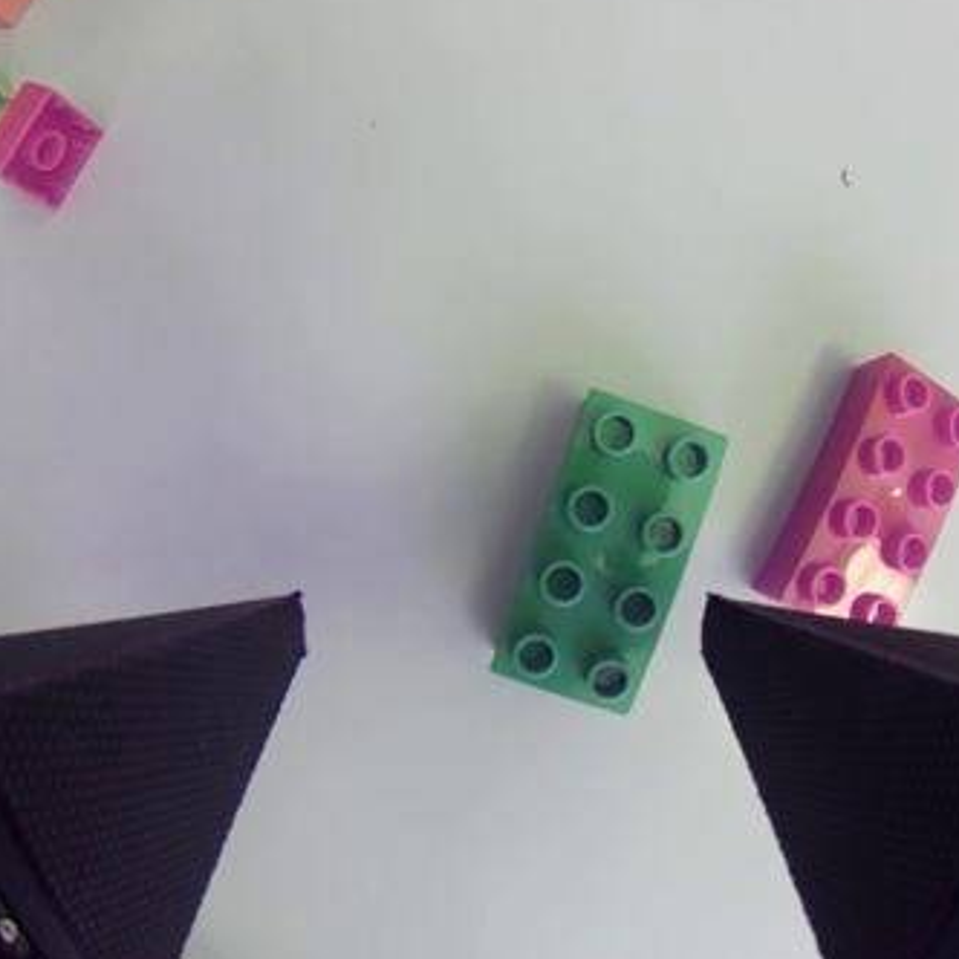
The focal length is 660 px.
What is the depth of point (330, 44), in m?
0.17
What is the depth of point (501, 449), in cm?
15.4
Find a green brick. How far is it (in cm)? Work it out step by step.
Pixel: (631, 495)
Opposite edges: (560, 692), (659, 414)
Size in the image = √((659 − 560)² + (692 − 414)²) = 295 px
Actual size ≈ 6.2 cm
Depth = focal length × actual size ÷ size in the image = 660 × 6.2 ÷ 295 = 13.9 cm
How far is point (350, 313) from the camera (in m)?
0.16
